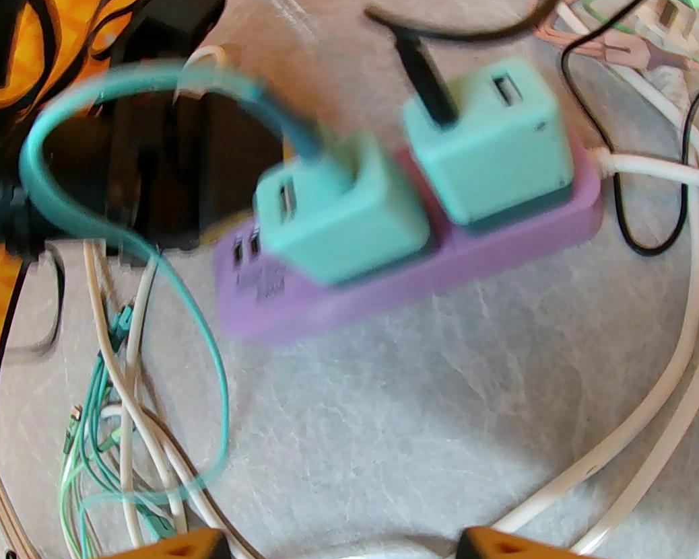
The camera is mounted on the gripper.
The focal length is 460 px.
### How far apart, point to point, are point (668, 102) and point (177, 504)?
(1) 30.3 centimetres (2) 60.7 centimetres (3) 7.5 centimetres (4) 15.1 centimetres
1

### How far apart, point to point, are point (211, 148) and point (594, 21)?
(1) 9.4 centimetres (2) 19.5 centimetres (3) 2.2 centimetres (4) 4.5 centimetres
2

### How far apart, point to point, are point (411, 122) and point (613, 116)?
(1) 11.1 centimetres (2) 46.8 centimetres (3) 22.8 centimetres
1

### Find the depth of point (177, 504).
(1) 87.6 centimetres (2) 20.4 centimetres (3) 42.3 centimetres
2

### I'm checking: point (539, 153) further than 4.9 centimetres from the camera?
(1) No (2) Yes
2

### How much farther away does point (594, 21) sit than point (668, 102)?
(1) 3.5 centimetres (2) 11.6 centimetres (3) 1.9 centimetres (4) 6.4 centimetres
1

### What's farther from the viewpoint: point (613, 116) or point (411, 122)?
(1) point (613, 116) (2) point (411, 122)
1

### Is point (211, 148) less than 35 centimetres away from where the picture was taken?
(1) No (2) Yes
2

